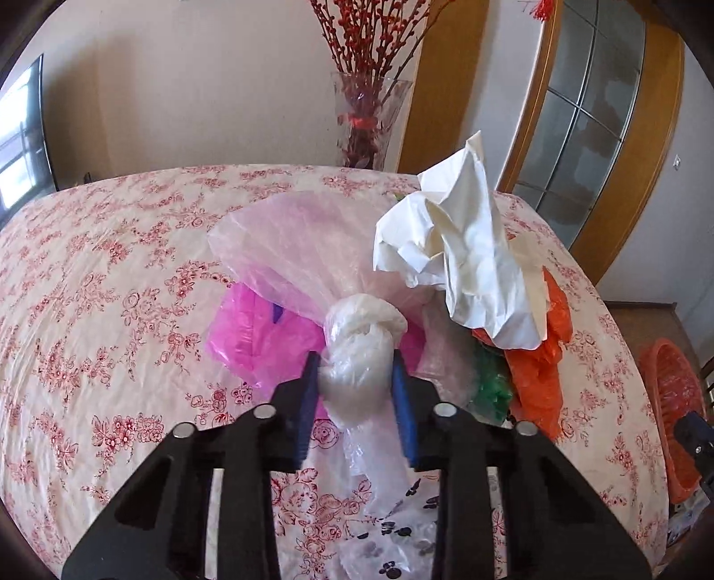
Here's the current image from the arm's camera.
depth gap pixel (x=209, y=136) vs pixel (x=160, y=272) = 0.46 m
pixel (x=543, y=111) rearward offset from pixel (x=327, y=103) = 0.19 m
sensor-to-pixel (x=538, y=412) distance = 0.12 m
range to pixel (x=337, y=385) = 0.10 m
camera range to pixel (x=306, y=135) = 0.69 m
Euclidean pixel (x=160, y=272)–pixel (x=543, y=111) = 1.41 m
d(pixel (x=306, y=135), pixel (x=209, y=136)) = 0.30 m
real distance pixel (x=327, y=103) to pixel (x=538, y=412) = 0.78 m
